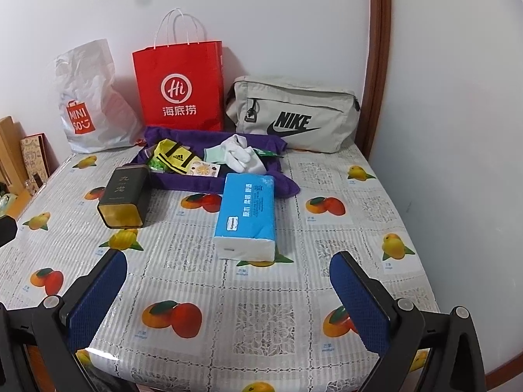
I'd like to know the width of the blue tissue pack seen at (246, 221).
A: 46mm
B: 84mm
B: 84mm
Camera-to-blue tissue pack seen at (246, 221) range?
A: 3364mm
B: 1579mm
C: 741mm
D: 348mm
D: 348mm
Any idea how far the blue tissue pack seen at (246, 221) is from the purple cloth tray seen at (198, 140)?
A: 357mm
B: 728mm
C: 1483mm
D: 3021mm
A: 357mm
